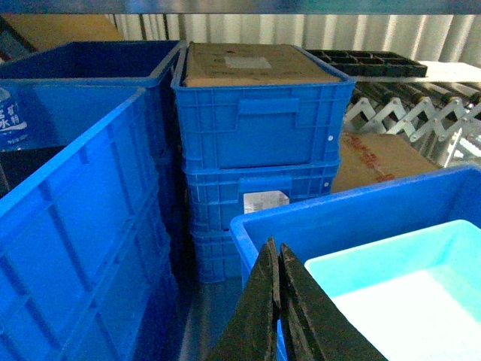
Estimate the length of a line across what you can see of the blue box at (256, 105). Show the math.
Real size ≈ 30.2 cm
Endpoints: (178, 111), (348, 100)
Size in pixels = √((348 - 178)² + (111 - 100)²) = 170 px
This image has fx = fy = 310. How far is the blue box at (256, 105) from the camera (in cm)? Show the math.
Depth = focal length × real size / size in pixels = 310 × 30.2 / 170 = 55.1 cm
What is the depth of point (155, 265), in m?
0.562
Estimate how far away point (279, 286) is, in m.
0.083
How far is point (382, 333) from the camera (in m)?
0.449
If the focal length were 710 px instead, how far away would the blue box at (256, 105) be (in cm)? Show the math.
Depth = focal length × real size / size in pixels = 710 × 30.2 / 170 = 126.1 cm
